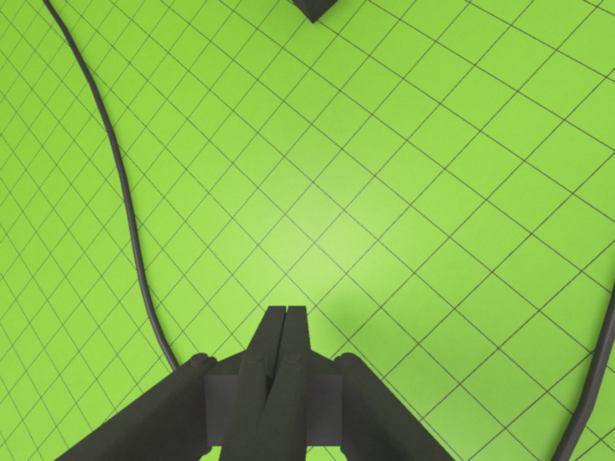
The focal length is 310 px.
Operator: Roughly how far is the spot at (176, 84) from the spot at (2, 427) in the actual scene?
[A] 29.5cm
[B] 62.2cm
[C] 14.0cm
Robot: [A] 29.5cm
Operator: Relative to the camera, is the spot at (2, 427) farther off than the spot at (346, 55)?
[A] No
[B] Yes
Robot: [B] Yes
Operator: Estimate how far from the lens the spot at (176, 84) is.
[A] 21.9cm
[B] 36.6cm
Robot: [A] 21.9cm
Operator: what is distance of the spot at (44, 141) to the camera
[A] 36.0cm
[B] 25.5cm
[C] 50.9cm
Robot: [B] 25.5cm
